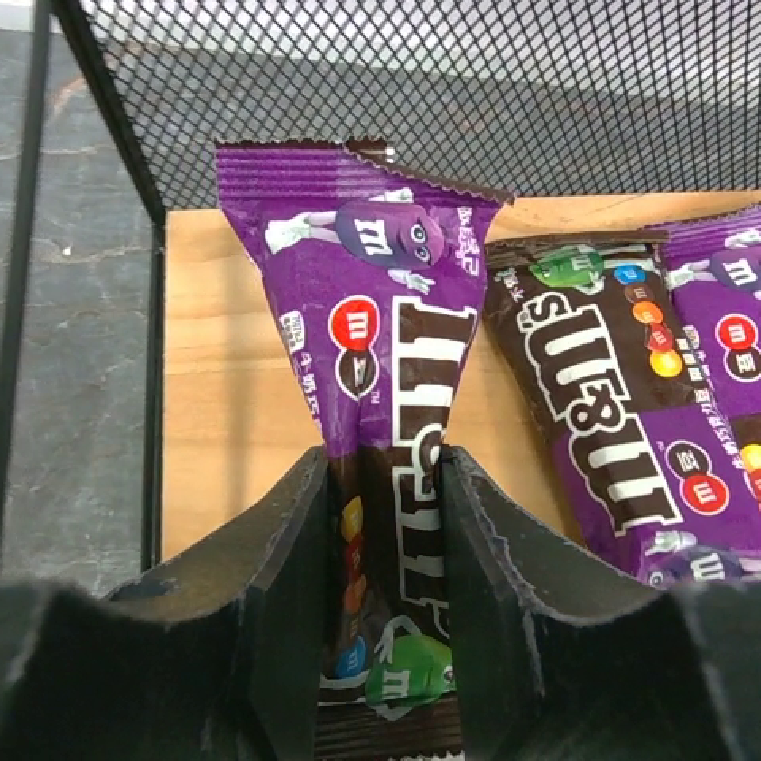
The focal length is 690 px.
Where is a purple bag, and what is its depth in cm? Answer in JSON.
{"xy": [360, 233], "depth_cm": 13.8}
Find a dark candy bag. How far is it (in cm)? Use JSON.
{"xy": [581, 317], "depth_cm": 19.3}
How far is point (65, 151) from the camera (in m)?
0.408
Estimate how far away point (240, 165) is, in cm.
13.6
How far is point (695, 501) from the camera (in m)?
0.169
